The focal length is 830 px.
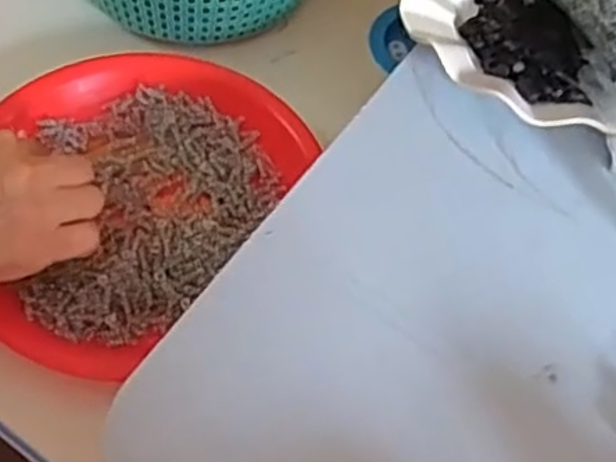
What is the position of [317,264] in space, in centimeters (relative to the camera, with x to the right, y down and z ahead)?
(0.3, 1.6, 43.1)

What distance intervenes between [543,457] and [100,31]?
41.1cm

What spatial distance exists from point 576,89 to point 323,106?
0.170 metres

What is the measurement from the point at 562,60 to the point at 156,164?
10.11 inches

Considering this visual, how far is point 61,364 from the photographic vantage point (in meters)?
0.442

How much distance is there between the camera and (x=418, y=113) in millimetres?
495

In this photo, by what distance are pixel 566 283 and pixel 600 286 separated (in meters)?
0.018

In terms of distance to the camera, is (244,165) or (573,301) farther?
(244,165)

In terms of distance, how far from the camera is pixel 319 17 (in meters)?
0.624

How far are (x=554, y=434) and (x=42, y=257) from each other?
0.262 metres

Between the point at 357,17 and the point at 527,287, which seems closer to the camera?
the point at 527,287

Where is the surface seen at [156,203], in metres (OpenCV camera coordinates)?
(-0.096, -0.018, 0.511)

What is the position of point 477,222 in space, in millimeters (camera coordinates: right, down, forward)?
(89, -6, 459)

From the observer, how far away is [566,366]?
421mm

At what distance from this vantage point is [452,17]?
1.729 feet

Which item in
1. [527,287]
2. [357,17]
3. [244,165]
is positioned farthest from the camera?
[357,17]

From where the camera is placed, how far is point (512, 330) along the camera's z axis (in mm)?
427

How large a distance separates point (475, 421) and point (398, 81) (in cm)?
21.0

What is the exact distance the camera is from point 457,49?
19.78 inches

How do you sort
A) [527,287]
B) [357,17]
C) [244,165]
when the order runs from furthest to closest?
[357,17]
[244,165]
[527,287]

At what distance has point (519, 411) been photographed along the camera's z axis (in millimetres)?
406

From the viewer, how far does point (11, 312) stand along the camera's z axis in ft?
1.482
